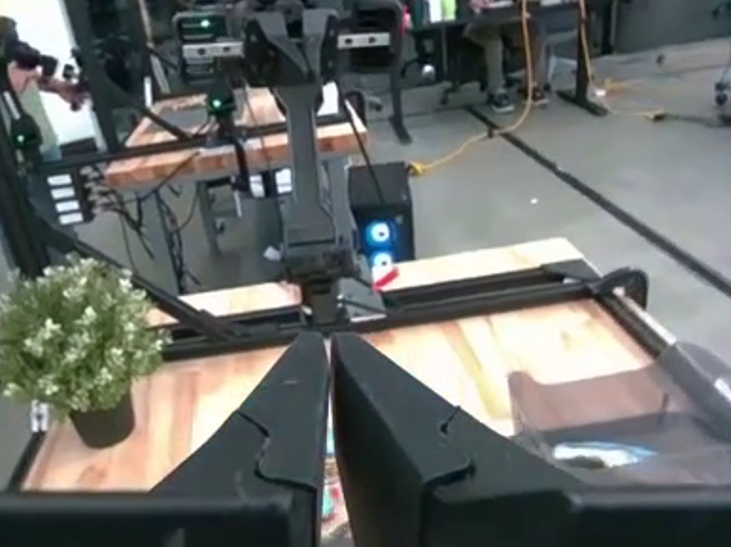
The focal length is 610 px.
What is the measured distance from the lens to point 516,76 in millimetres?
4948

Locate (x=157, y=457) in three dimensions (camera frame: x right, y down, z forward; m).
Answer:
(-0.230, 0.204, 0.660)

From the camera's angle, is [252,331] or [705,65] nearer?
[252,331]

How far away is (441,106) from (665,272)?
2.986 m

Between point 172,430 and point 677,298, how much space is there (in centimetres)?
215.9

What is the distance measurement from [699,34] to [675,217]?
2.932 metres

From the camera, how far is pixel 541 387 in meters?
0.630

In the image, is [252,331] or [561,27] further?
[561,27]

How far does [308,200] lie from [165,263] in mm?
1328

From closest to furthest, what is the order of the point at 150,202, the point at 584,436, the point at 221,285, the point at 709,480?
the point at 709,480 → the point at 584,436 → the point at 150,202 → the point at 221,285

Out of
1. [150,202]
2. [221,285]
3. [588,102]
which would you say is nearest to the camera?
[150,202]

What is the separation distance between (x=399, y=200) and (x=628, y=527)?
87.27 inches

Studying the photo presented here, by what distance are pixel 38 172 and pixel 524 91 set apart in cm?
409.6

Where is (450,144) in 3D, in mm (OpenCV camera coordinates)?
(563, -885, 4302)

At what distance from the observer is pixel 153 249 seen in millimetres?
1982

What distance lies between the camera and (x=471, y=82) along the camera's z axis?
16.672 feet

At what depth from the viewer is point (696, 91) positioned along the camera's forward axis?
4.659 m

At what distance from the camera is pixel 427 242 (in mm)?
3001

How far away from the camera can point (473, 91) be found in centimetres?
533.3

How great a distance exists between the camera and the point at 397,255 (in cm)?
230.7

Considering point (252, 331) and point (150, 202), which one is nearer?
point (252, 331)

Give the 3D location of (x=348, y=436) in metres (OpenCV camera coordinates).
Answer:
(-0.003, 0.024, 0.091)

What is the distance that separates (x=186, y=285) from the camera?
2.022 meters
